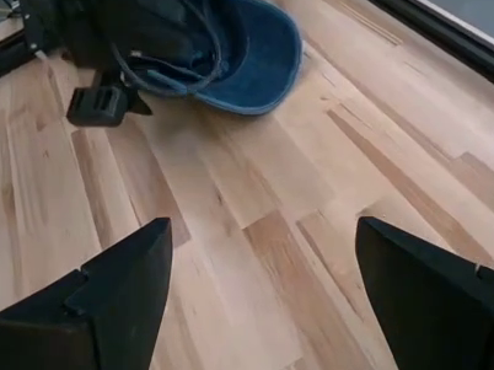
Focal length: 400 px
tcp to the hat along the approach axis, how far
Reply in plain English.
Still 40.3 centimetres.

